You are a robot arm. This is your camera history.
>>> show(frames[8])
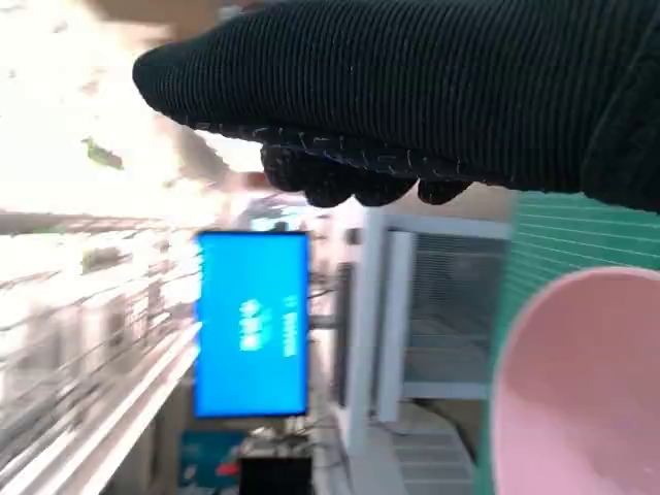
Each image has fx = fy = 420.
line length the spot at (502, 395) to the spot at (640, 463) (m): 0.061
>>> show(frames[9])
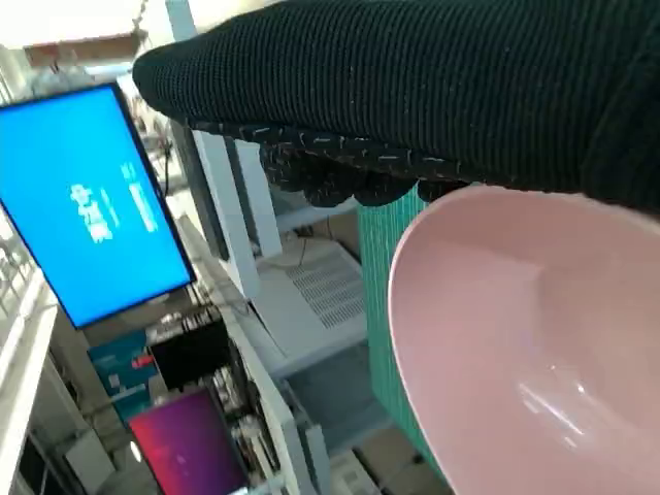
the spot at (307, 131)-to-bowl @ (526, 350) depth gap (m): 0.103
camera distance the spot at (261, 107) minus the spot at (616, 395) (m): -0.079
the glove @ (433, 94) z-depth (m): 0.062
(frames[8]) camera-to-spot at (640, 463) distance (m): 0.183
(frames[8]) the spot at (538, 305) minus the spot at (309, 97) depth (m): 0.134
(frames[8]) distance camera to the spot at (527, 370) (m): 0.217
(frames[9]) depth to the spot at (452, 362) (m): 0.183
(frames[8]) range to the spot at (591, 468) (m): 0.199
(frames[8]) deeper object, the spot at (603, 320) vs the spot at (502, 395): spot at (502, 395)
